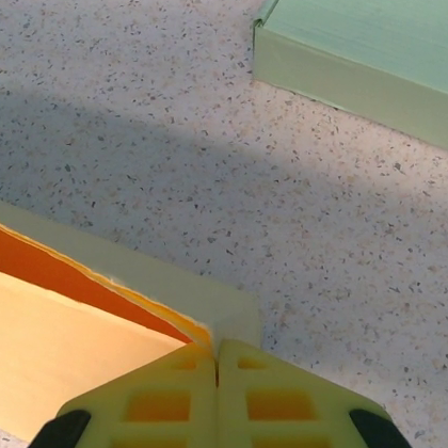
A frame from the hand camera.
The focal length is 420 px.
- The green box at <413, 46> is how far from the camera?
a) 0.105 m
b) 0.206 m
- b) 0.206 m
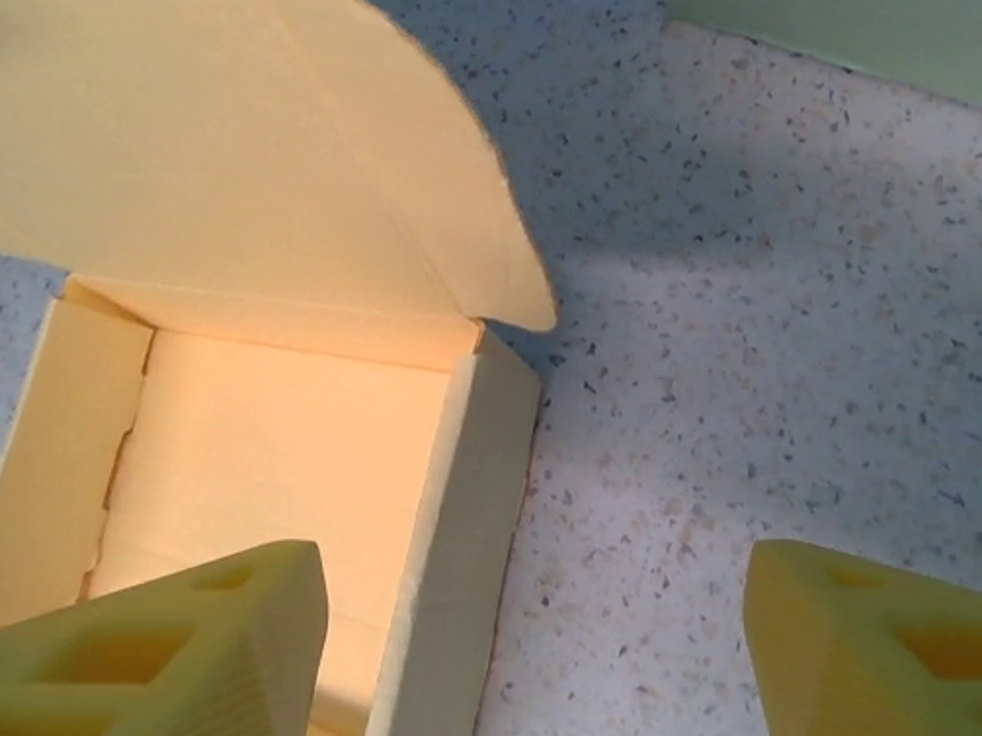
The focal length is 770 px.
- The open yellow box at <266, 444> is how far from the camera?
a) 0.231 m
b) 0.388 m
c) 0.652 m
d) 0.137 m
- a) 0.231 m
